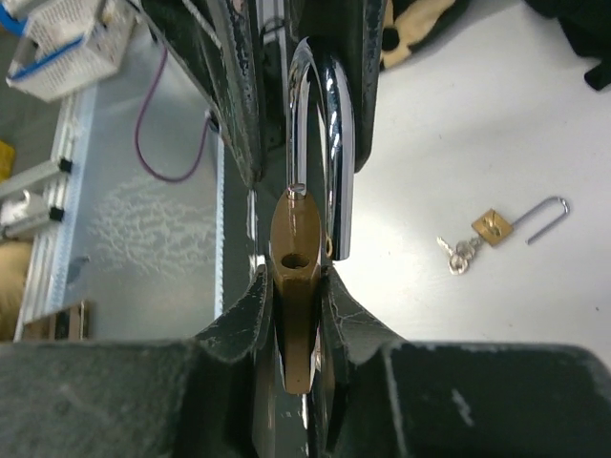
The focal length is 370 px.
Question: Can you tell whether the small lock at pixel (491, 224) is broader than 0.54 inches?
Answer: Yes

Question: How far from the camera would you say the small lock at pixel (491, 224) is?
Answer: About 14.5 inches

